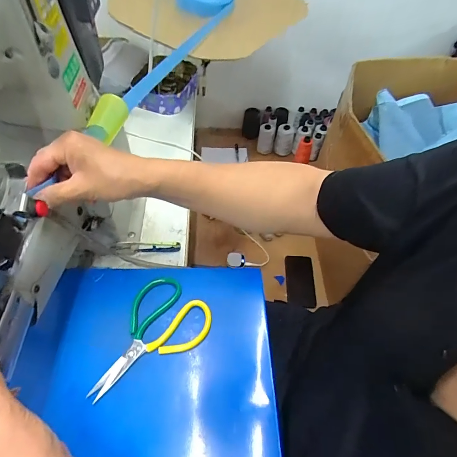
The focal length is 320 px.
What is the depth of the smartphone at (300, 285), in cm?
97.4
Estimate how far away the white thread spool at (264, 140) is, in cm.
125.6
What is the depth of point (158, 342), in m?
0.446
